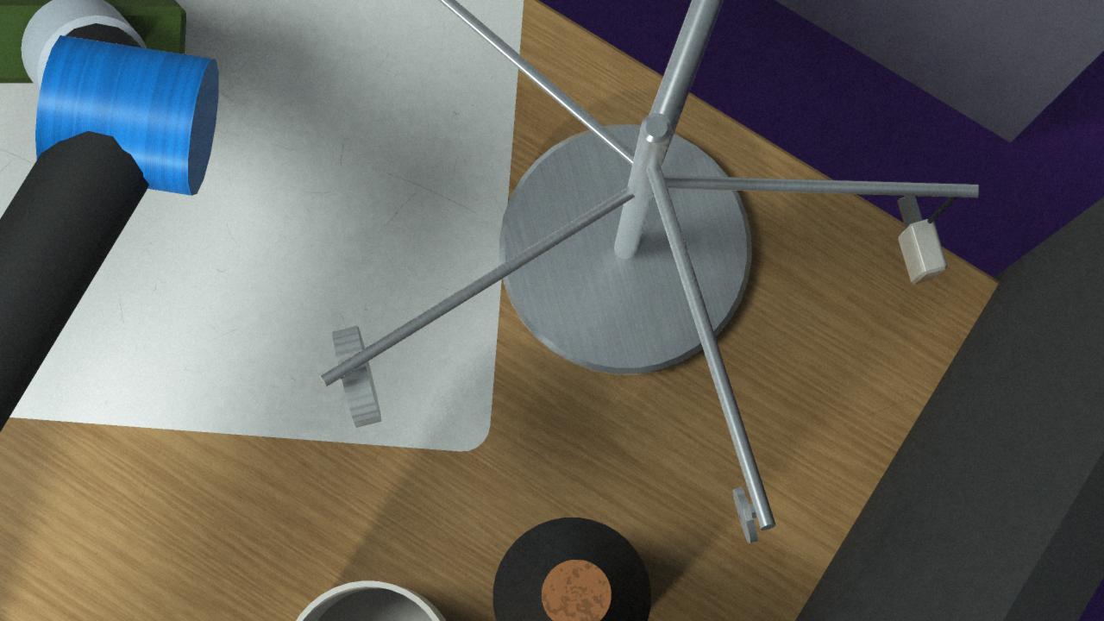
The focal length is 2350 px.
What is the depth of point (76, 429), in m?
1.319
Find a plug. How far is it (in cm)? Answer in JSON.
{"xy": [919, 243], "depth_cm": 119.1}
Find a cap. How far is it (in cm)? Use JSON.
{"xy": [357, 379], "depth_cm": 110.1}
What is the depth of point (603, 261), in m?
1.319
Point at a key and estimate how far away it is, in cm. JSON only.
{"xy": [745, 515], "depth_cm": 104.1}
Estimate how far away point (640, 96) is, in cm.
134.6
